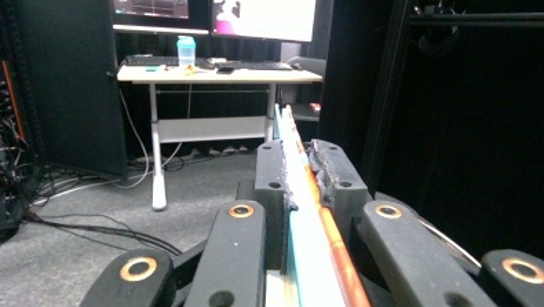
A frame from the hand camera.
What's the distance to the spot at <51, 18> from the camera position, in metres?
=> Approximately 1.297 metres
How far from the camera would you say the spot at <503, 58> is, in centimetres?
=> Approximately 106.8 centimetres
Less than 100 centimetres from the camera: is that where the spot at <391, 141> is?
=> No
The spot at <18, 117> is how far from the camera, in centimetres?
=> Approximately 147.6 centimetres
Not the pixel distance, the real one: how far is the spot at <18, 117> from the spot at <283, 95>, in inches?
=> Approximately 66.2 inches
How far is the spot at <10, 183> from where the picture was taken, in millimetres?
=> Approximately 1390 millimetres
